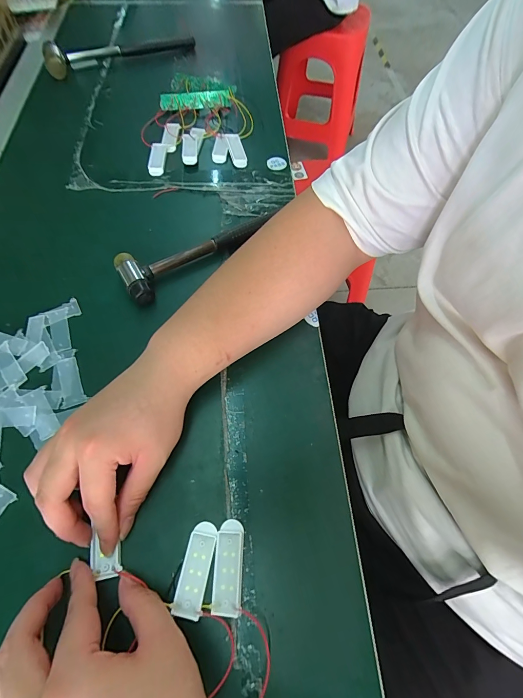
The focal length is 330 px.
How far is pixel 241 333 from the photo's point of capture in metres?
0.279

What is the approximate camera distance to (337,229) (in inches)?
12.06

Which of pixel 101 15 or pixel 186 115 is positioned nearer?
pixel 186 115

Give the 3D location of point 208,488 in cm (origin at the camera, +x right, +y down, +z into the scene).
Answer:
(-4.3, 11.4, 26.7)

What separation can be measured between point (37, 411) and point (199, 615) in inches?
8.19

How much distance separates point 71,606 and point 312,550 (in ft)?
0.543

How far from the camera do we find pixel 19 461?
0.895 feet

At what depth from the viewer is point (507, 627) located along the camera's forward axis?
285mm

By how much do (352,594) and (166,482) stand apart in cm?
16.4

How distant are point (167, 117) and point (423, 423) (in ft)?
1.763

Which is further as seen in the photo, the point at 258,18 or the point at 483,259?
the point at 258,18

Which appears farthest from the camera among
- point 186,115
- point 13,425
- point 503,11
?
point 186,115

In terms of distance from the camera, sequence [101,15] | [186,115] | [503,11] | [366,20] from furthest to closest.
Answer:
[366,20], [101,15], [186,115], [503,11]

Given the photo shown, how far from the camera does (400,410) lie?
34.1 centimetres

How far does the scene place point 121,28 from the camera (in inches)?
24.58

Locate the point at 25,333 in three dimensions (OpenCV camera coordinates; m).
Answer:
(-0.232, -0.015, 0.321)

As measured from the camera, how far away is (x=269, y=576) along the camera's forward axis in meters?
0.245

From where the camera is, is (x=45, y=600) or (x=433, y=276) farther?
(x=433, y=276)

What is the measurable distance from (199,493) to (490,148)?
0.323 metres

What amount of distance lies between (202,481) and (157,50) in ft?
2.353

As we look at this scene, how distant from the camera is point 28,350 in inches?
12.20

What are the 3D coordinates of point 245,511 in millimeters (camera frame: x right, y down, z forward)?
(-12, 129, 261)

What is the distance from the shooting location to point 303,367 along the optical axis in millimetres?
318
